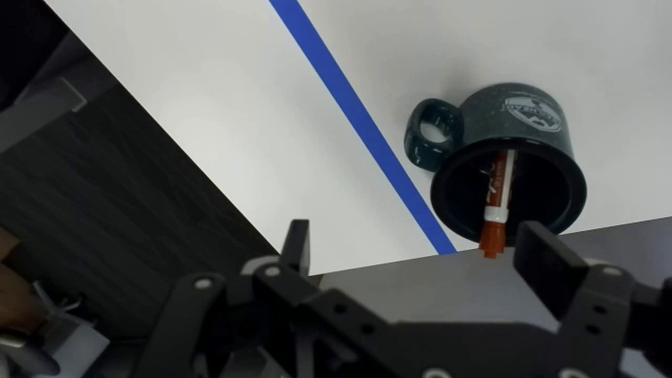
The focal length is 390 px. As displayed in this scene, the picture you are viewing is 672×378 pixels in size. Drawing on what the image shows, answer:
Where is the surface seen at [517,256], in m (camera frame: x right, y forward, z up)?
(0.073, 0.157, -0.027)

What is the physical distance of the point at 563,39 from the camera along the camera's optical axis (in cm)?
28.2

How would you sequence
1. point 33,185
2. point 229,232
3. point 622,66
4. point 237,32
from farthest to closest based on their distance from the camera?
1. point 33,185
2. point 229,232
3. point 237,32
4. point 622,66

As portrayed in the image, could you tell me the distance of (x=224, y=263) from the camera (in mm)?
2162

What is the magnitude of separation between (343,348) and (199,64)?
393mm

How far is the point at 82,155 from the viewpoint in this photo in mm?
1878

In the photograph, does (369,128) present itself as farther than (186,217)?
No

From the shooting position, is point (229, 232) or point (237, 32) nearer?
point (237, 32)

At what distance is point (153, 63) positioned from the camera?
42.4 cm

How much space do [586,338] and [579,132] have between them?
0.295 m

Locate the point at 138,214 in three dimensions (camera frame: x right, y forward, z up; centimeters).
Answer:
(-107.6, 208.2, -12.9)

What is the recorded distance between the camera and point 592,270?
0.386ft

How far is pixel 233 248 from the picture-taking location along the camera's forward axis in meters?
2.031

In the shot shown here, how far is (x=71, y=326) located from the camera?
9.237 feet

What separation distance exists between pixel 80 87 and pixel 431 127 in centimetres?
82.3

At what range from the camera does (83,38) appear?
0.433m

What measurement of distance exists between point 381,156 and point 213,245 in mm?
1833
